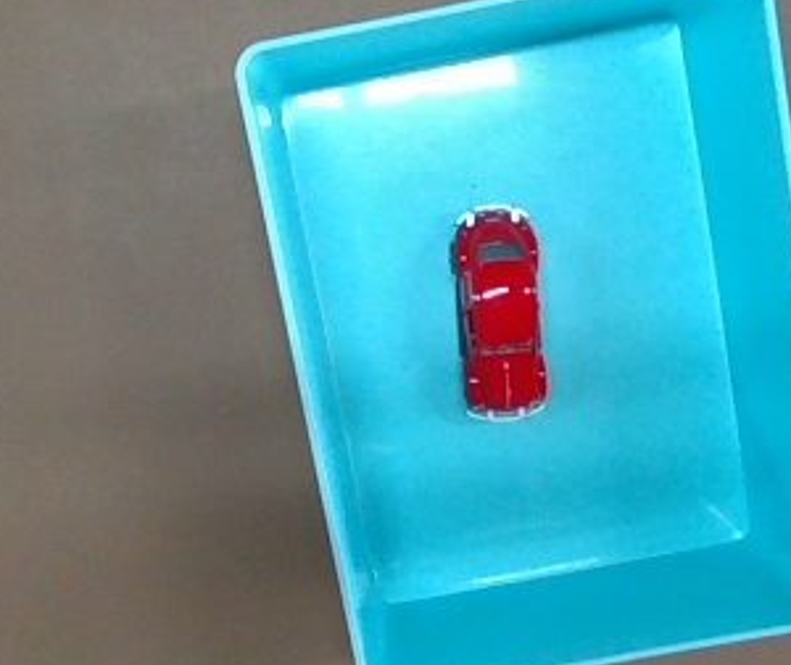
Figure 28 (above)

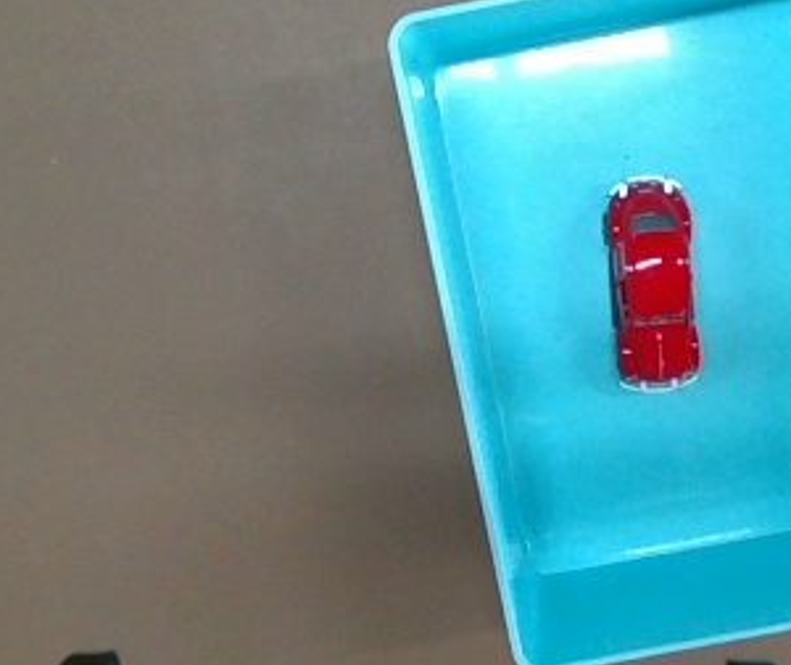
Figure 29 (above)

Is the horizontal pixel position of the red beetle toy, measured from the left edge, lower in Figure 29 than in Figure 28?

No

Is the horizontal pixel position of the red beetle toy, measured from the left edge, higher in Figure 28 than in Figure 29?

No

